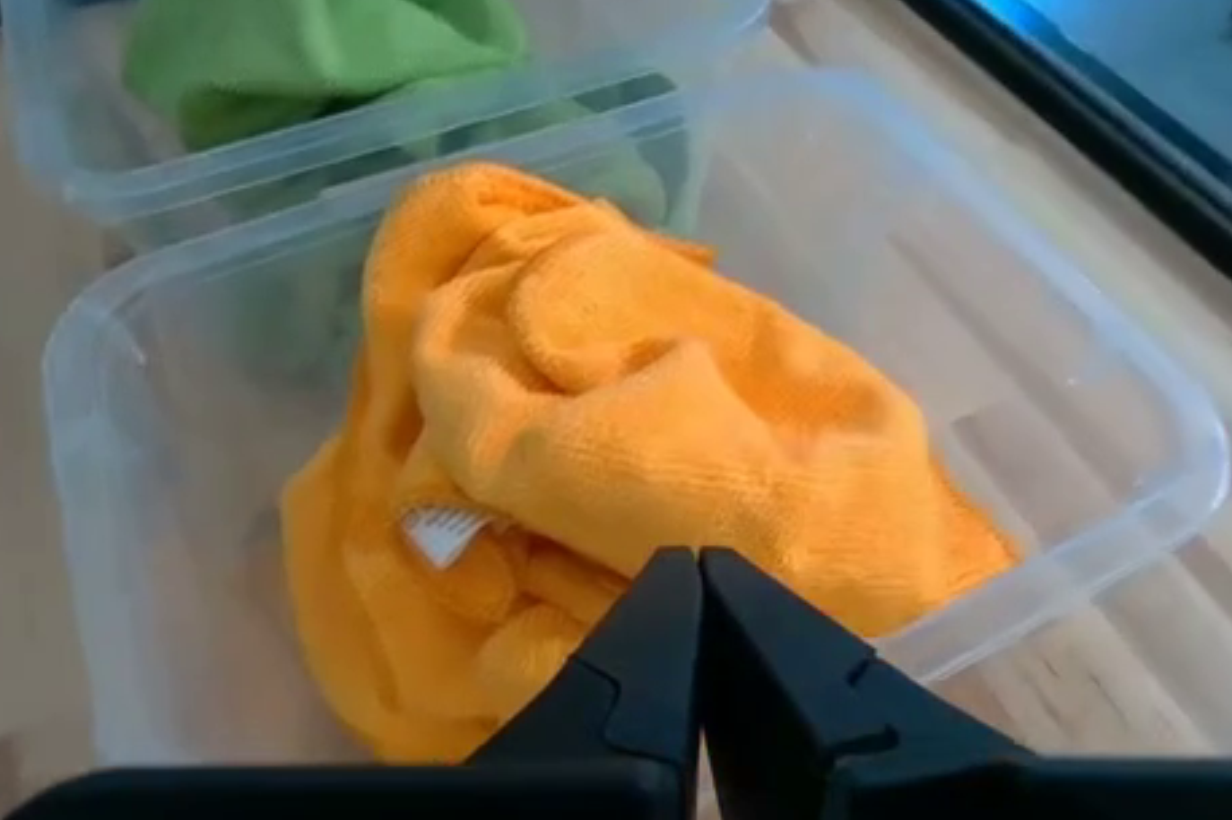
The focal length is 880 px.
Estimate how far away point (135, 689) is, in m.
0.17
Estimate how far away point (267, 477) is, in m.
0.37
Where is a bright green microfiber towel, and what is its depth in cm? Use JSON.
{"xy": [278, 33], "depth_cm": 29.7}
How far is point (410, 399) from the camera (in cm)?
24.9
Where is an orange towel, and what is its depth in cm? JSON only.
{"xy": [601, 404], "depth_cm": 18.6}
